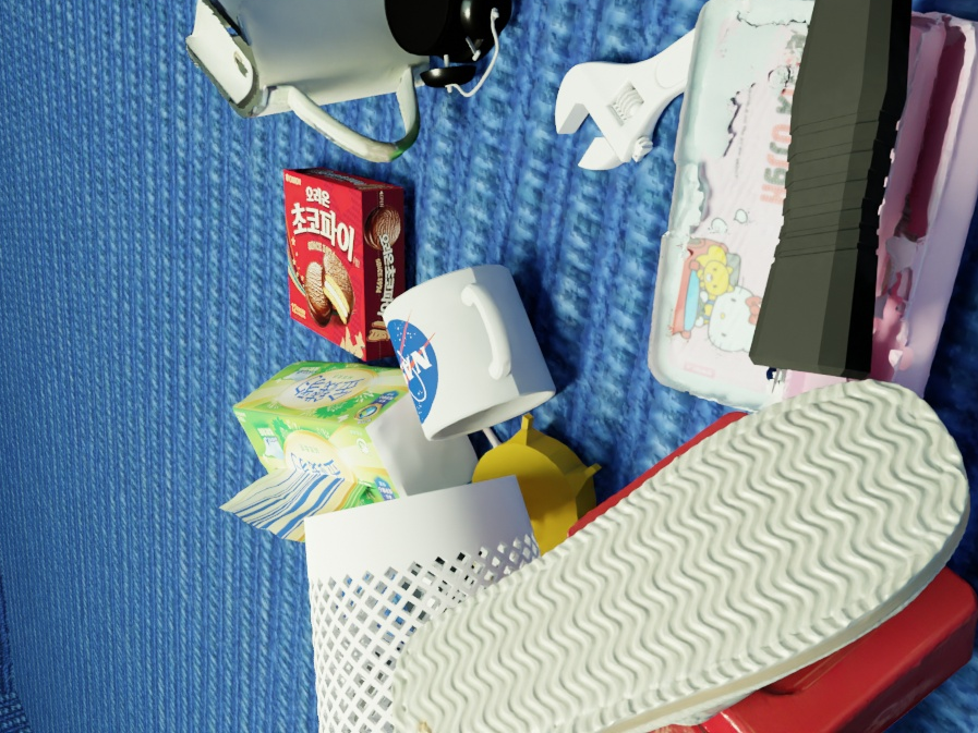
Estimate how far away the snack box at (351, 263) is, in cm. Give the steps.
Edge pixels: (357, 176), (357, 357)
Actual span ≈ 15.1 cm
Span in the image = 357 - 176 = 181 px
Focal length ≈ 1000 px
Distance = focal length * actual span / span in the image = 1000 * 15.1 / 181 = 83.4 cm
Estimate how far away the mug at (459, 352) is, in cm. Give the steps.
Edge pixels: (438, 276), (493, 426)
Actual span ≈ 10.5 cm
Span in the image = sqrt((493 - 438)^2 + (426 - 276)^2) = 160 px
Distance = focal length * actual span / span in the image = 1000 * 10.5 / 160 = 65.6 cm
